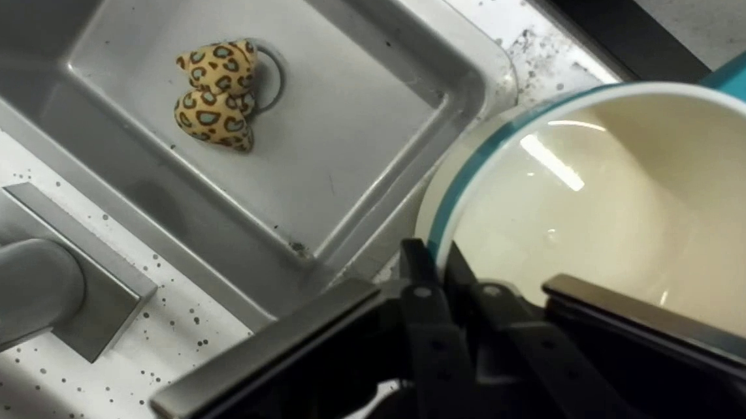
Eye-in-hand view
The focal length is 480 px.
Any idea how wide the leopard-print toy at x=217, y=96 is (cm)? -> Close to 4.1 cm.
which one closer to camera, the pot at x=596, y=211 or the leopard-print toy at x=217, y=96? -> the pot
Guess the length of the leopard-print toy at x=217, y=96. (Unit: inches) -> About 2.3 in.
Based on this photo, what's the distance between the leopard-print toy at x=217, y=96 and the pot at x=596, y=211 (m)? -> Roughly 0.214 m in a straight line.
